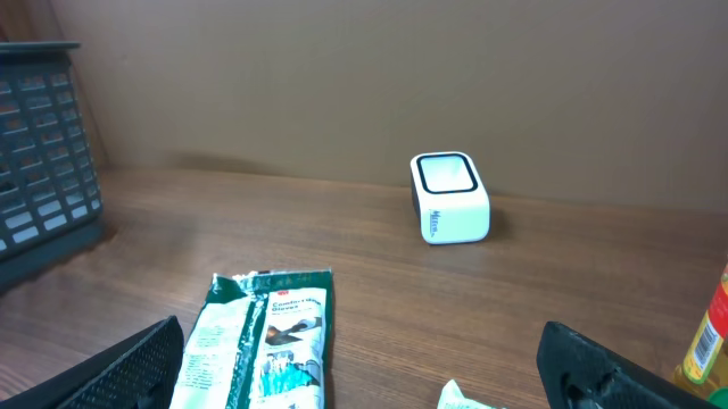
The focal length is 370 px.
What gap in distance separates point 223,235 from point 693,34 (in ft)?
2.150

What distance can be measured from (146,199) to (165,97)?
24.2cm

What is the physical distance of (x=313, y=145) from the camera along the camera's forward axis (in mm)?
706

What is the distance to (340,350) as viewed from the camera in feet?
1.091

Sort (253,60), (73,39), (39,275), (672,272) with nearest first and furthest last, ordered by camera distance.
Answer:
(672,272) → (39,275) → (253,60) → (73,39)

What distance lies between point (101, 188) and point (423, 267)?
0.711 metres

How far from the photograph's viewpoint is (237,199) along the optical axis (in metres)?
0.667

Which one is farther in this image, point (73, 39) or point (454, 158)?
point (73, 39)

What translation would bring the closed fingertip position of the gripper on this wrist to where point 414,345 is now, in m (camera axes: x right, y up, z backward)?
(0.049, -0.093, -0.236)

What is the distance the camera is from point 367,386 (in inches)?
11.67

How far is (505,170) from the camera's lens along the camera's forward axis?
589 mm

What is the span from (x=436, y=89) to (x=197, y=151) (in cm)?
55.2

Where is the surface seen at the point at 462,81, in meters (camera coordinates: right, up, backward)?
(0.153, 0.185, -0.554)

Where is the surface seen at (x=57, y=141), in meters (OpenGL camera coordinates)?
(-0.407, 0.084, -0.490)

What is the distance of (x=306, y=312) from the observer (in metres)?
0.356

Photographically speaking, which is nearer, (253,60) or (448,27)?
(448,27)

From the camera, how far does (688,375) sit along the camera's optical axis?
260mm

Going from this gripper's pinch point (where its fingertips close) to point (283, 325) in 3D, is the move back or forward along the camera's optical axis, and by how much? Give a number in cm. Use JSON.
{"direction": "forward", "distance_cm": 24.8}

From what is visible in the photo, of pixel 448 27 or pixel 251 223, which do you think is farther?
pixel 251 223

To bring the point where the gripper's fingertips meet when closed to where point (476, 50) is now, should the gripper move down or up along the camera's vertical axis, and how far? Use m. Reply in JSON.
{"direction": "up", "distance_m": 0.256}

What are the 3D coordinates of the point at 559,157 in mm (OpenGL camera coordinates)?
(298, 69, -550)

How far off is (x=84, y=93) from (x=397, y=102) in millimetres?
791

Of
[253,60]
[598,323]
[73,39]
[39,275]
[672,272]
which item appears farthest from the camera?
[73,39]

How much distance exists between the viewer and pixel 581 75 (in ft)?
1.620

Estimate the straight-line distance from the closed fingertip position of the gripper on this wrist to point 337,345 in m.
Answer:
0.261

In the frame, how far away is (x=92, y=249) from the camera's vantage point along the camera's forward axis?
533 millimetres

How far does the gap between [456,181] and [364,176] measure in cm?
23.6
